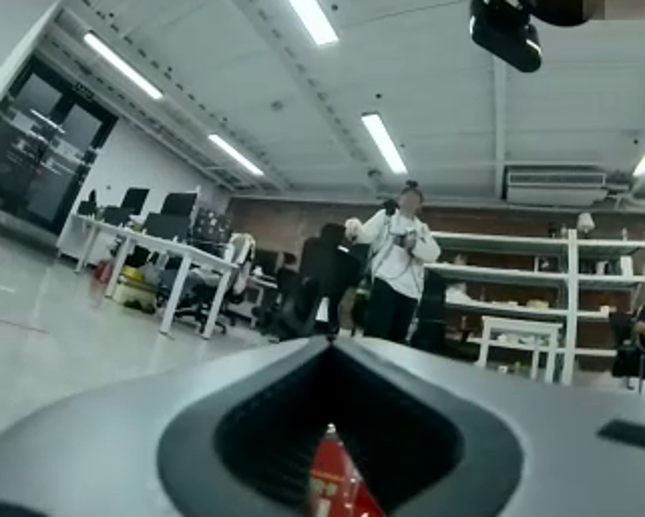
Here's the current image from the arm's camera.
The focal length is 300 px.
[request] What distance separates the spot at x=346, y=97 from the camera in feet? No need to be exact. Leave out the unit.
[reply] 10
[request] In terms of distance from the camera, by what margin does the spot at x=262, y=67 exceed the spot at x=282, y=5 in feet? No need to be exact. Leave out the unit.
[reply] 3
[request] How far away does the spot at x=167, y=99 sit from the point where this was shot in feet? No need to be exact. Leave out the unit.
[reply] 12
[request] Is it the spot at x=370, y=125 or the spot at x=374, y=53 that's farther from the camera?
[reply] spot at x=370, y=125
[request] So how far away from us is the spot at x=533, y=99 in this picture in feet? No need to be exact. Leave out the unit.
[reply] 8
